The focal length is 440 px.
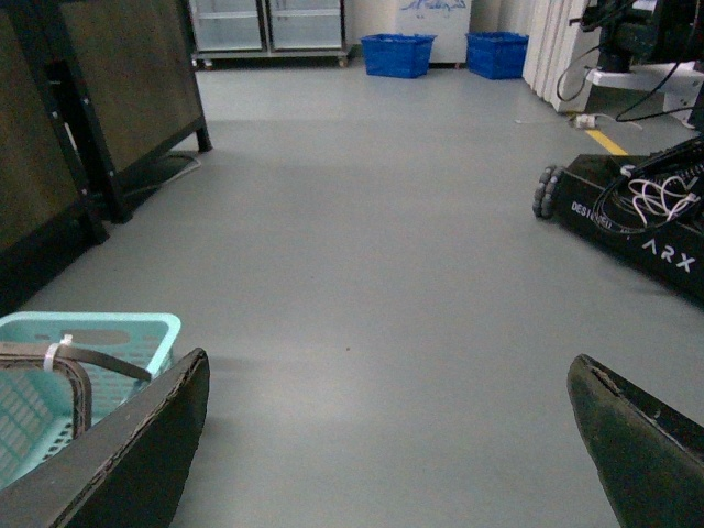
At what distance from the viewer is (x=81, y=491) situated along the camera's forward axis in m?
0.060

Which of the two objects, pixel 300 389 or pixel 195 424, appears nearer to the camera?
pixel 195 424

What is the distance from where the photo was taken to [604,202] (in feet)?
3.524

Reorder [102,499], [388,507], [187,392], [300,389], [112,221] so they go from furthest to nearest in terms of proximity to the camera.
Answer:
[112,221]
[300,389]
[388,507]
[187,392]
[102,499]

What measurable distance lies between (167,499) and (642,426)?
3.44 inches

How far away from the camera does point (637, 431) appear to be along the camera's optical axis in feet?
0.255

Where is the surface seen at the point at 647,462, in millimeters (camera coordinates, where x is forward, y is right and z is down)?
(76, 52, 34)

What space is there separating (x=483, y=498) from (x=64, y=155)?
1183 millimetres

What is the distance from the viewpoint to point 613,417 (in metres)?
0.083

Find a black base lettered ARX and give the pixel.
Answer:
(634, 220)

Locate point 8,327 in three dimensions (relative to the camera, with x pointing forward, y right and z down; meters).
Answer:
(0.622, -0.494, 0.083)

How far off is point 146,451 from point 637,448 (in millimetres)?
86

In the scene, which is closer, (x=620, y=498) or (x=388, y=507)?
(x=620, y=498)

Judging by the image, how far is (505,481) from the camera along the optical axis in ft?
1.999

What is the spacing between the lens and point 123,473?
0.068 meters

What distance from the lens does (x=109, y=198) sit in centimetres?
127.9

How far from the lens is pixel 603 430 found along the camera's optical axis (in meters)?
0.086

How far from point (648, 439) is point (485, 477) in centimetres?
62.0
